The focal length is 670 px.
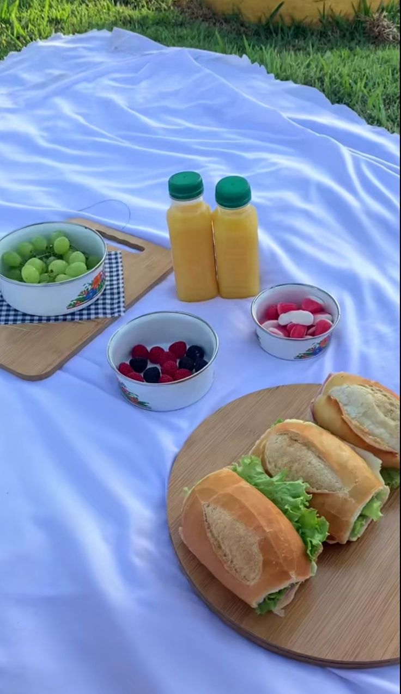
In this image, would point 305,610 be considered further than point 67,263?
No

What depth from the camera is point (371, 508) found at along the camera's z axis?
55 cm

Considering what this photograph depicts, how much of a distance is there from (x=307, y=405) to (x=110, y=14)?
62.0 inches

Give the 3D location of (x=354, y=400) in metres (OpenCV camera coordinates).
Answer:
(0.14, 0.05, 0.60)

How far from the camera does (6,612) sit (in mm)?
588

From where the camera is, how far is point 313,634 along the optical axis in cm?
52

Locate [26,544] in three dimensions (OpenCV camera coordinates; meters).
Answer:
(-0.16, 0.19, 0.64)

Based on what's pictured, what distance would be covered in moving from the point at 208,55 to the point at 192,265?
2.88 ft

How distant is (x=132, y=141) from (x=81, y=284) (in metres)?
0.58

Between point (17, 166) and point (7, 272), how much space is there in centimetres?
50

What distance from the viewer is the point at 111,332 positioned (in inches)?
34.2

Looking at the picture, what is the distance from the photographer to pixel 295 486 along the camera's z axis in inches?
21.0

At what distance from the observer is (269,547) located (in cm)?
50

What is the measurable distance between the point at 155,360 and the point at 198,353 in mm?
50

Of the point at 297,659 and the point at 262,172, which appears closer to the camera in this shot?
the point at 297,659

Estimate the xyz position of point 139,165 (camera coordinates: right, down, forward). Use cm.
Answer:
(-12, -34, 126)

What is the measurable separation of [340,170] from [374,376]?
19.0 inches

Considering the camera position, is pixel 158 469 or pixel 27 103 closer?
pixel 158 469

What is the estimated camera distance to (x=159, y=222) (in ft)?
3.52

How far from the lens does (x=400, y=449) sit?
1.34 ft

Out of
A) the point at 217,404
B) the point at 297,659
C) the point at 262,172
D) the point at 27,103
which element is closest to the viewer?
the point at 297,659

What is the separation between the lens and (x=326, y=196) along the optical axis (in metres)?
1.08

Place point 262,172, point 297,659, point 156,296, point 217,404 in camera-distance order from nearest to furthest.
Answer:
point 297,659 → point 217,404 → point 156,296 → point 262,172
